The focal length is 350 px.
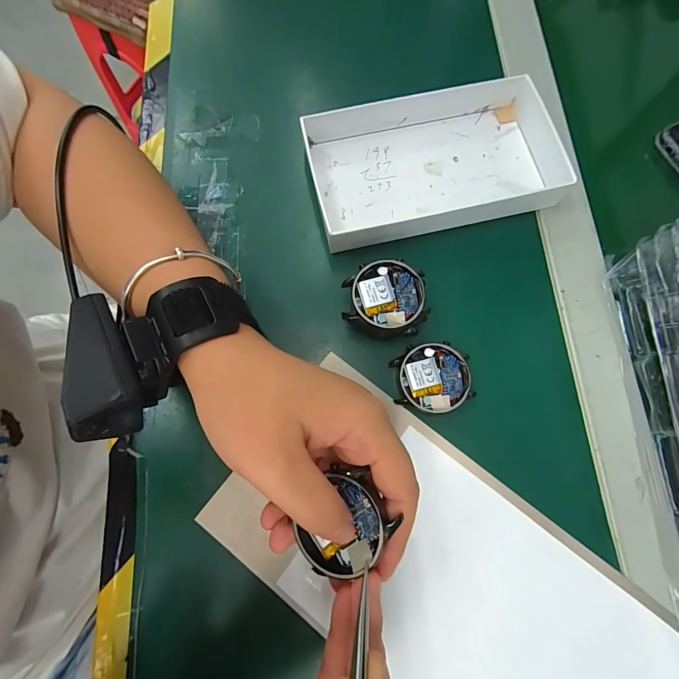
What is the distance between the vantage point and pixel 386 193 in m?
0.263

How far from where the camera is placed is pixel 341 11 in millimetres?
507

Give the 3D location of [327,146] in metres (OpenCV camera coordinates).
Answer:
(-0.009, -0.151, 0.270)

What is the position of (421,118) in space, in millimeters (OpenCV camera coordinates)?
(64, -173, 270)

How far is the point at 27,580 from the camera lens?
259mm

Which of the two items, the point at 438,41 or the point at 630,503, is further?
the point at 438,41

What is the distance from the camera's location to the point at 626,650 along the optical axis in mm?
191

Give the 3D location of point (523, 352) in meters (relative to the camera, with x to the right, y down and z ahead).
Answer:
(0.125, 0.009, 0.236)

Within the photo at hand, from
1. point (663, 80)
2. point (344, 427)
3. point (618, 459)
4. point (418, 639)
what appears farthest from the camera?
point (663, 80)

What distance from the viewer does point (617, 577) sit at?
0.659 feet

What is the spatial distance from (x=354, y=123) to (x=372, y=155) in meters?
0.026

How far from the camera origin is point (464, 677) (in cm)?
19.0

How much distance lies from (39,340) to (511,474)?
0.426 m

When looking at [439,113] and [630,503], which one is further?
[439,113]

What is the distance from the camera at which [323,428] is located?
0.145 meters

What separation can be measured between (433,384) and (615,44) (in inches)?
28.78

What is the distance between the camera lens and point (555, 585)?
201 millimetres

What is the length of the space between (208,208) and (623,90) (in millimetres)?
805

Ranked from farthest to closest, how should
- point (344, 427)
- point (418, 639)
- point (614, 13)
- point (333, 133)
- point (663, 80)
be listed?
point (663, 80)
point (614, 13)
point (333, 133)
point (418, 639)
point (344, 427)

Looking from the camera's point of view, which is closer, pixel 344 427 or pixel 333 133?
pixel 344 427

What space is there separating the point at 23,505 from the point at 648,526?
1.351 ft

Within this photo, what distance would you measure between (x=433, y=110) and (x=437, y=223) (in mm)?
99

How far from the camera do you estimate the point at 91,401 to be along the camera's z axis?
14.4 centimetres
